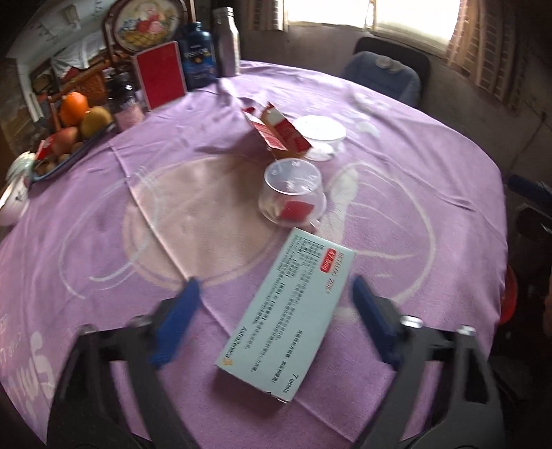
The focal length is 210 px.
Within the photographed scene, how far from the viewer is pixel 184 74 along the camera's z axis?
14.41 inches

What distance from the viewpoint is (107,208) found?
7.05 inches

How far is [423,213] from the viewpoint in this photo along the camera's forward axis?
0.169 m

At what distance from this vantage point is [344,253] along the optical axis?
13.0cm

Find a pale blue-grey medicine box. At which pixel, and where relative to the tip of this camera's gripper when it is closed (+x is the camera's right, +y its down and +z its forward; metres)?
(286, 316), offset (0.006, 0.015, -0.025)

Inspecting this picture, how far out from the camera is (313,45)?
94.7 centimetres

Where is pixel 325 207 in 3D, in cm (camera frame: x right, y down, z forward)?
(4.0, -1.2, 17.2)

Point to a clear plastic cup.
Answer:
(292, 192)

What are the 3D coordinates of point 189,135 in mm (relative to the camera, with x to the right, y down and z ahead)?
(-116, -116, 253)

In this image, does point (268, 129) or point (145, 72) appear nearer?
point (268, 129)

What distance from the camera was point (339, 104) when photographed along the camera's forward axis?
314mm

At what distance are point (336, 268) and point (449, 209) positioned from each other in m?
0.159

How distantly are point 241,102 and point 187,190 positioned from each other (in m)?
0.210

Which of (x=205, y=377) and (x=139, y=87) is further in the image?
(x=139, y=87)

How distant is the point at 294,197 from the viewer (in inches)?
5.75

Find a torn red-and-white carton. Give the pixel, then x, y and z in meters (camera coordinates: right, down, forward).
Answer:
(276, 130), at (0.000, -0.096, 0.207)

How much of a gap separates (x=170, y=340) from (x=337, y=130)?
224 mm

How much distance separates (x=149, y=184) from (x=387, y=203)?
9.45 inches

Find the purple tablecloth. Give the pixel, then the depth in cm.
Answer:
(104, 214), 17.4 cm

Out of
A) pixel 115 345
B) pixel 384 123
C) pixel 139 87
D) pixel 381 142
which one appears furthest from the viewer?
pixel 139 87

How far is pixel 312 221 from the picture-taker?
0.165 m

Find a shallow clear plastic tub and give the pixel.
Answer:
(324, 136)
